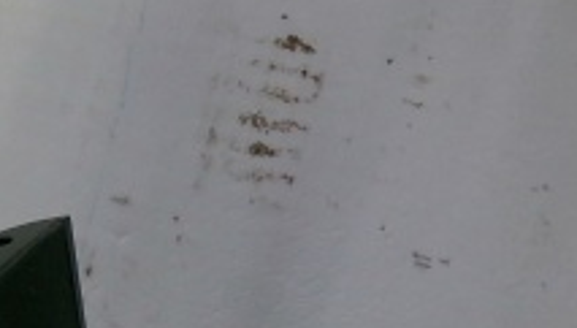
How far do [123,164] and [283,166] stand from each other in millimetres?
65

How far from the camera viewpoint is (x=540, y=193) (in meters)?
0.244

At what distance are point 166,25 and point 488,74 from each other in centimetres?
13.5

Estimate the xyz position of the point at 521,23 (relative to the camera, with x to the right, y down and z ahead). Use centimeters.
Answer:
(9.8, -5.9, 25.0)

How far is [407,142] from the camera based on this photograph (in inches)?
9.68

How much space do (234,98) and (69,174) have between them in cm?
7.4

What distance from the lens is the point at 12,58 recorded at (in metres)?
0.248

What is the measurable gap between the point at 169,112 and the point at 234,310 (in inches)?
3.37

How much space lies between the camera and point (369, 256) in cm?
24.2

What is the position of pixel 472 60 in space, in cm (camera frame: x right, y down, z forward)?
(7.7, -4.3, 24.9)

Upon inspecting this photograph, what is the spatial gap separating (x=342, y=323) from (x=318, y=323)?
0.40 inches

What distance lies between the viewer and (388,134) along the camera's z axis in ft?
0.808

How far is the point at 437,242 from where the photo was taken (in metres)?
0.243

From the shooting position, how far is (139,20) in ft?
0.819

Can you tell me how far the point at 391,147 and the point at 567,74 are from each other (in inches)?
3.19

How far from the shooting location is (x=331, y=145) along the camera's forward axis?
0.246m

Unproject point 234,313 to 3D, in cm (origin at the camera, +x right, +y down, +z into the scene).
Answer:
(-2.2, 6.2, 24.0)

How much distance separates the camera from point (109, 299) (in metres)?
0.240
